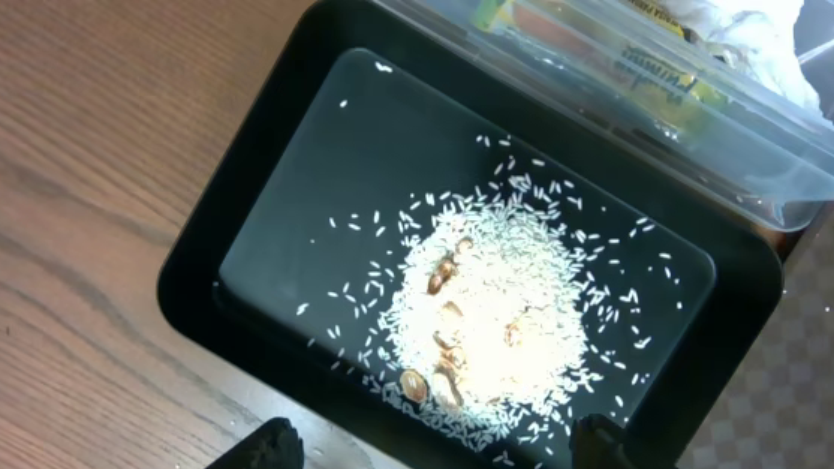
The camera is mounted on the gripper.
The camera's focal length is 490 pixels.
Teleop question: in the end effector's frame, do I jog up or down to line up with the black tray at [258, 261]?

down

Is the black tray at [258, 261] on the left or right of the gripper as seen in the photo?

left

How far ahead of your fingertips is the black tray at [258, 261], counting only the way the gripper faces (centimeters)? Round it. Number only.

18

